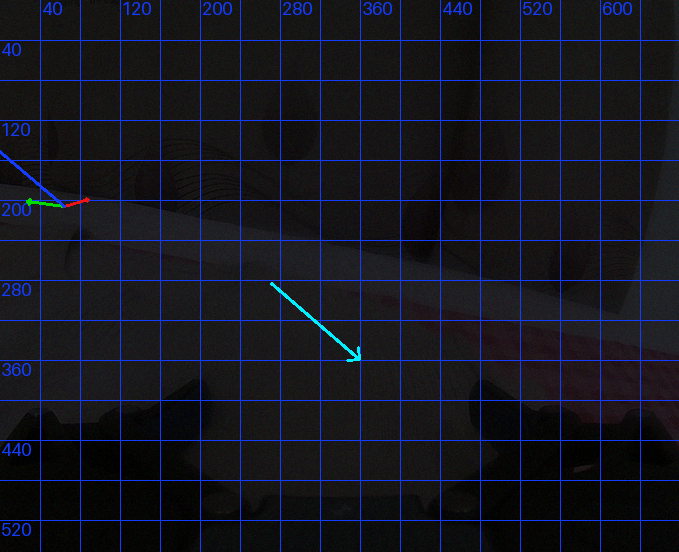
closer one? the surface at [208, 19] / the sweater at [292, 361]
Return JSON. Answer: {"result": "sweater at [292, 361]"}
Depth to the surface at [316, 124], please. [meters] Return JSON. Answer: {"result_m": 0.361}
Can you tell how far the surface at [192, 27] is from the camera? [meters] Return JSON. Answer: {"result_m": 0.323}
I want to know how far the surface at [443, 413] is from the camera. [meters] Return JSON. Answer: {"result_m": 0.182}
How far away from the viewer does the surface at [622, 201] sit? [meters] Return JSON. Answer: {"result_m": 0.347}
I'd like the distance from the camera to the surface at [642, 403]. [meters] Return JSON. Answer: {"result_m": 0.236}
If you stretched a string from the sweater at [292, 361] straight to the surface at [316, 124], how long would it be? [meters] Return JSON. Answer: {"result_m": 0.244}
